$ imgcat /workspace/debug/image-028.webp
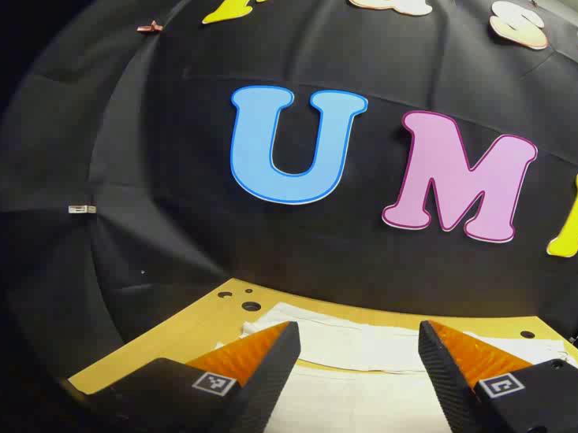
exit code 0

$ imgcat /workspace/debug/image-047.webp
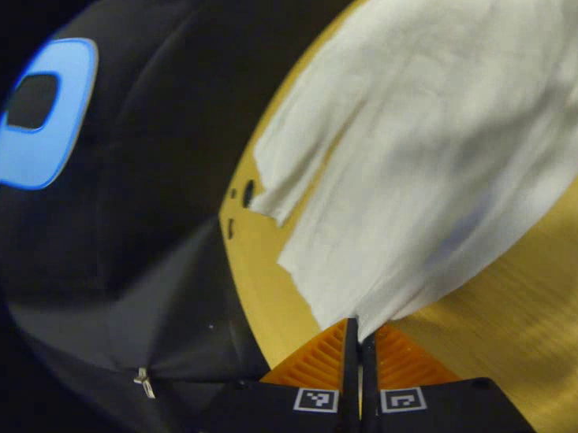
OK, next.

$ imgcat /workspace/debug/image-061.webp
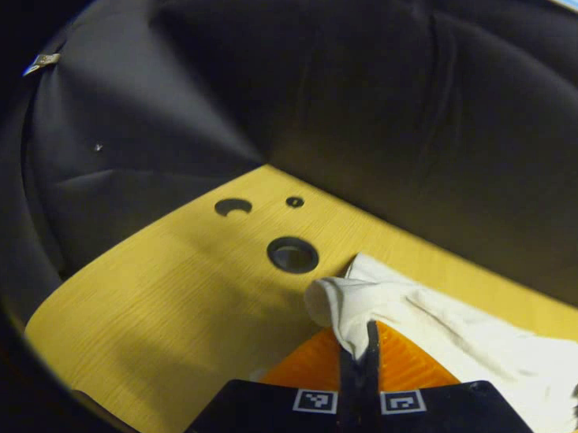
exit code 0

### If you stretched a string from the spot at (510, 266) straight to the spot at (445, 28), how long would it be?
31.4 centimeters.

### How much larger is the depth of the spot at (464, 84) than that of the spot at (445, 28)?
2.4 centimeters.

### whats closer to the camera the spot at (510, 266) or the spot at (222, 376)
The spot at (222, 376).

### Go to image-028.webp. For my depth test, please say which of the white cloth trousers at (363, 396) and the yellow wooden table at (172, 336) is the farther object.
The yellow wooden table.

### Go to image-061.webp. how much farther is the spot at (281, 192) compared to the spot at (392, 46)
20.1 centimeters.

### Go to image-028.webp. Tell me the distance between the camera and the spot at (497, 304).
50.3 centimeters.

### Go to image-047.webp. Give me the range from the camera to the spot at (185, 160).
46.3 centimeters.

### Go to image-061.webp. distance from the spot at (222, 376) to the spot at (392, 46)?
31.4 centimeters.

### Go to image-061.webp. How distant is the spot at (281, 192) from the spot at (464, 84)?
26.1 centimeters.

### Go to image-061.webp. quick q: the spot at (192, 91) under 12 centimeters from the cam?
No.

